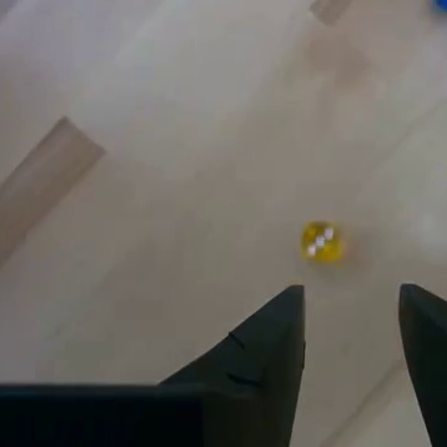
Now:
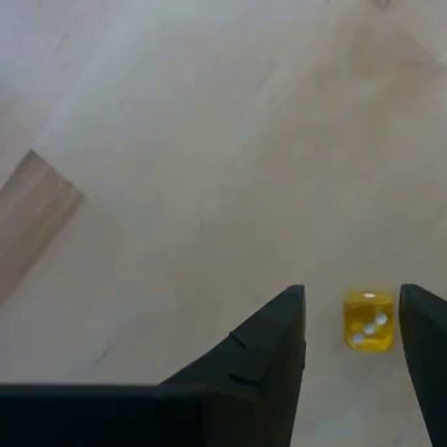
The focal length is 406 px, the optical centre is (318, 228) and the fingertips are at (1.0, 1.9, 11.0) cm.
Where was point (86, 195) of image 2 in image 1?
[106, 149]
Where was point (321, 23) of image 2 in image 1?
[287, 31]
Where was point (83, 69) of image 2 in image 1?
[112, 58]
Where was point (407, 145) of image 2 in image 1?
[348, 120]
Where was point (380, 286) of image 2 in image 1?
[330, 218]
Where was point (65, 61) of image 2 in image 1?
[98, 51]
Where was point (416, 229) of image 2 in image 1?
[355, 178]
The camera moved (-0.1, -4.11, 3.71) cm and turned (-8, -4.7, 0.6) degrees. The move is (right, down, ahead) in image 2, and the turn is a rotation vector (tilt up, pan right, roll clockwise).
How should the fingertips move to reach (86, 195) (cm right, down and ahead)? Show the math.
Same point in image 1: (106, 149)
Lens distortion: small
Corrected for the turn = (106, 149) rotated by (8, 4.7, -0.6) degrees = (139, 95)
Parallax in y = 95 - 195 = -100 px
Pixels from centre = 95 - 228 = -133 px
Depth = (focal length * move down - pixels from centre * move ahead) / parallax = (406 * (-4.11) - (-133) * 3.71) / (-100) = (-1668.66 - (-493.43)) / (-100) = -1175.23 / (-100) = 11.8 cm
Right of the camera = (x - centre x) * depth / focal length = (86 - 318) * 11.8 / 406 = -6.7 cm
Down from the camera = (y - centre y) * depth / focal length = (195 - 228) * 11.8 / 406 = -1.0 cm
Offset = (right, down, depth) - fingertips = (-6.7, -1.0, 11.8) - (1.0, 1.9, 11.0) = (-7.7, -2.9, 0.8) cm
Between the fingers? no
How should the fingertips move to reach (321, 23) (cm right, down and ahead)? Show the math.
Same point in image 1: (287, 31)
Lens distortion: small
Corrected for the turn = (287, 31) rotated by (8, 4.7, -0.6) degrees = (317, -44)
Parallax in y = -44 - 23 = -67 px
Pixels from centre = -44 - 228 = -272 px
Depth = (focal length * move down - pixels from centre * move ahead) / parallax = (406 * (-4.11) - (-272) * 3.71) / (-67) = (-1668.66 - (-1009.12)) / (-67) = -659.54 / (-67) = 9.8 cm
Right of the camera = (x - centre x) * depth / focal length = (321 - 318) * 9.8 / 406 = 0.1 cm
Down from the camera = (y - centre y) * depth / focal length = (23 - 228) * 9.8 / 406 = -4.9 cm
Offset = (right, down, depth) - fingertips = (0.1, -4.9, 9.8) - (1.0, 1.9, 11.0) = (-0.9, -6.8, -1.2) cm
Between the fingers? no
